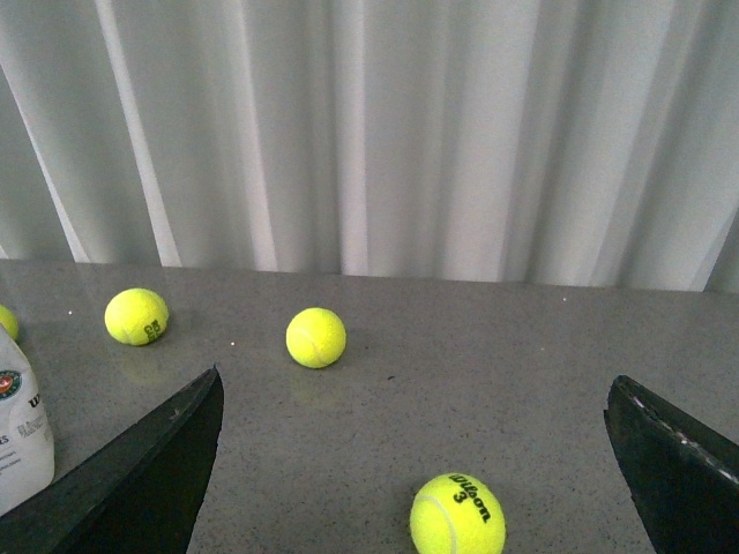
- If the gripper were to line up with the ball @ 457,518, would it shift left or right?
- Right.
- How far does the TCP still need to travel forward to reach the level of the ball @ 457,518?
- 106 mm.
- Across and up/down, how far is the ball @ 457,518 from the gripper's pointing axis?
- 49 mm right / 215 mm down.
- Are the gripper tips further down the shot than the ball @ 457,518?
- No.
